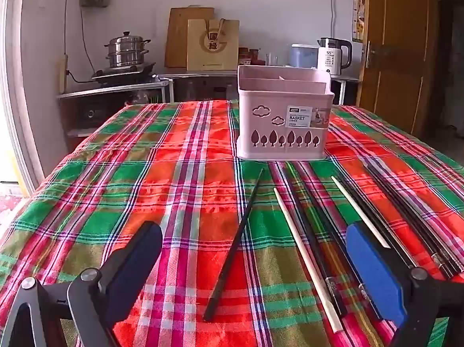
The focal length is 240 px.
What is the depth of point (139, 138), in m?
0.438
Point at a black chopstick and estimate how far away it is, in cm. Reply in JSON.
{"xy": [214, 298], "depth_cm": 16.4}
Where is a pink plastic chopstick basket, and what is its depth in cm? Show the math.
Pixel: (285, 104)
Edge pixels: (239, 113), (330, 114)
Size in pixels = √((330 − 239)² + (114 − 113)²) = 91 px
Physical size ≈ 13.9 cm
Depth = focal length × physical size / size in pixels = 240 × 13.9 / 91 = 36.7 cm
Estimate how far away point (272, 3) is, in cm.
149.9
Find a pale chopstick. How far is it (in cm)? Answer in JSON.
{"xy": [336, 323], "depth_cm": 14.2}
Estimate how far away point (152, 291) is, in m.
0.161
